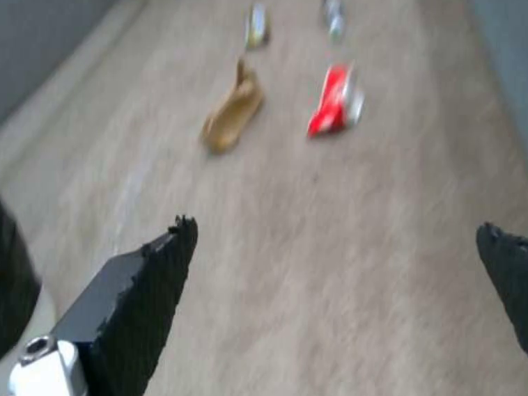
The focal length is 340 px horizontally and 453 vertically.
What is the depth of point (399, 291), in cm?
47.0
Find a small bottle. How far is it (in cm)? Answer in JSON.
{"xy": [332, 4], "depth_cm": 90.1}
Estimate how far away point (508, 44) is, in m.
0.607
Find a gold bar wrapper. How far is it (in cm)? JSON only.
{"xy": [258, 25], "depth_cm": 97.1}
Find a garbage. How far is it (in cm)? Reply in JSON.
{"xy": [341, 101], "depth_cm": 65.8}
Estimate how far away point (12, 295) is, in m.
0.428
